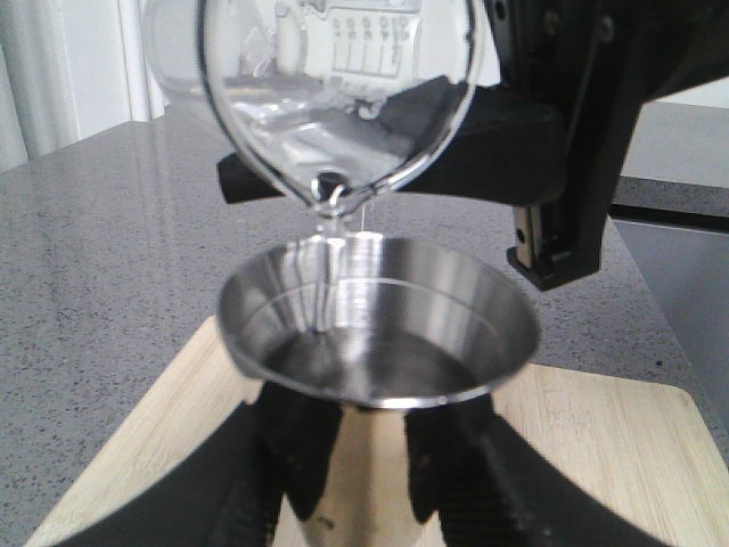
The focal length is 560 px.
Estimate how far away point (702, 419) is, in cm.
29.2
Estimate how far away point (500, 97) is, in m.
0.125
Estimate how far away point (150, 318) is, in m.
0.368
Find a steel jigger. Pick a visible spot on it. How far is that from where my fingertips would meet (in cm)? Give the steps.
Where the fingertips would meet: at (363, 410), depth ≈ 11.6 cm
Steel jigger: at (378, 359), depth ≈ 11.5 cm
Ahead = object depth - fingertip depth = 11.5 - 11.6 = -0.1 cm
Right of the fingertips ≈ 0.3 cm
Down from the fingertips ≈ -1.1 cm
Total distance = √(ahead² + right² + down²) = √((-0.1)² + 0.3² + (-1.1)²) = 1.1 cm
